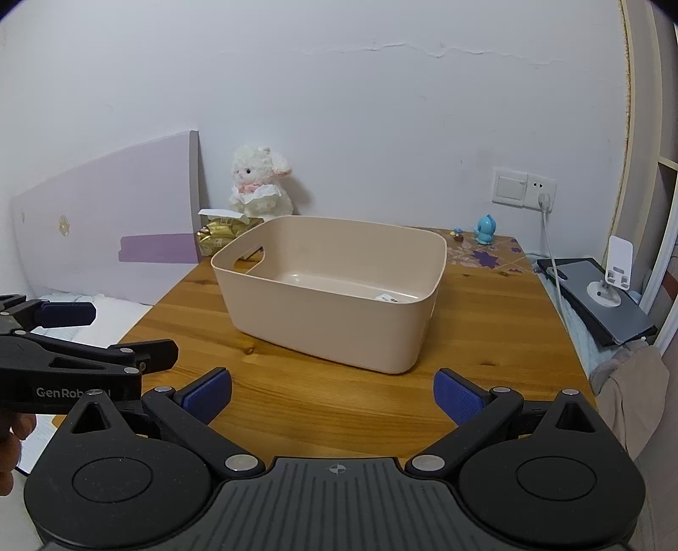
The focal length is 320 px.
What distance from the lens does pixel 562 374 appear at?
35.1 centimetres

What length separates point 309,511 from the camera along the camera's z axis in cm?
4.5

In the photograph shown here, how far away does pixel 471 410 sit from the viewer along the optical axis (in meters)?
0.099

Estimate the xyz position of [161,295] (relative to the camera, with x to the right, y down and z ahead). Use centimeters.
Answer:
(-59.3, -0.9, 94.8)

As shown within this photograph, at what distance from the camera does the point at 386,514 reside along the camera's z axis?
0.044m

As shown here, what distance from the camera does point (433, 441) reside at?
0.301 metres

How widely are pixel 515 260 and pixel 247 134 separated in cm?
73.5

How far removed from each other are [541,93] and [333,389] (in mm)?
780

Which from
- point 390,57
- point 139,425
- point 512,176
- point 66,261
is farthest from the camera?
point 66,261

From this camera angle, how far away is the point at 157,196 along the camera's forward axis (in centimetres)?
79.6

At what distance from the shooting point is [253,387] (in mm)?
377

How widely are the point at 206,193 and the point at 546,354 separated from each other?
3.054ft

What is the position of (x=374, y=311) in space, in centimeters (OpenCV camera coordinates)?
(3.7, 1.4, 31.8)

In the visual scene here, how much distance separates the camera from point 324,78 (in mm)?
622

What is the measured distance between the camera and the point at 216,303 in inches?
21.06

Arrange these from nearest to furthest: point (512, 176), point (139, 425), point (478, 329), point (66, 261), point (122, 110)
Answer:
point (139, 425) → point (478, 329) → point (512, 176) → point (122, 110) → point (66, 261)

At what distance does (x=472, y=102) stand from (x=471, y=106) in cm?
1.0

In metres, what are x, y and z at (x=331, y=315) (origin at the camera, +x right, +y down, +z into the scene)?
(-0.007, 0.019, 0.343)

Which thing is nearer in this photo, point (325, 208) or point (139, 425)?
point (139, 425)

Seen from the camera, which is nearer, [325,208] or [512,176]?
[512,176]

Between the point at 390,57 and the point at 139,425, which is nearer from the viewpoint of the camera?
the point at 139,425

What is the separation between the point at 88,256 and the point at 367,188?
1092 mm

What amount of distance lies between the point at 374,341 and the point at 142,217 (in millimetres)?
870
